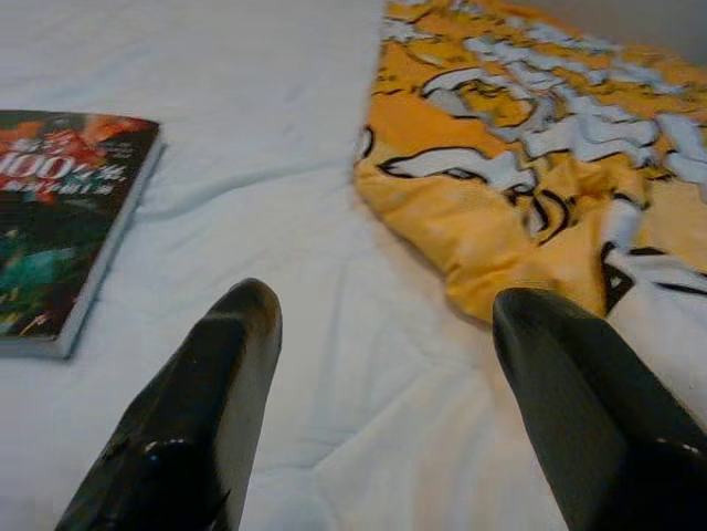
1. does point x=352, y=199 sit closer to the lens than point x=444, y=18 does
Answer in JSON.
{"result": true}
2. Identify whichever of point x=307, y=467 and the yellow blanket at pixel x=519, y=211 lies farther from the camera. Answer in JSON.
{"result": "yellow blanket at pixel x=519, y=211"}
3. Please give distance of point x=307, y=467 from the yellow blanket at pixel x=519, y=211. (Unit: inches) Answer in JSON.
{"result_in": 8.0}
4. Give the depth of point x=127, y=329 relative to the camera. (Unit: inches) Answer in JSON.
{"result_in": 8.9}
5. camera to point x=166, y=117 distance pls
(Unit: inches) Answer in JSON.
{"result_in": 15.2}
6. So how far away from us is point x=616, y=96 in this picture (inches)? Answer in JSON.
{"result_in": 25.4}
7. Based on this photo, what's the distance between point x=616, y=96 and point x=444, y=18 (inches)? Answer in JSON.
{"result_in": 14.2}
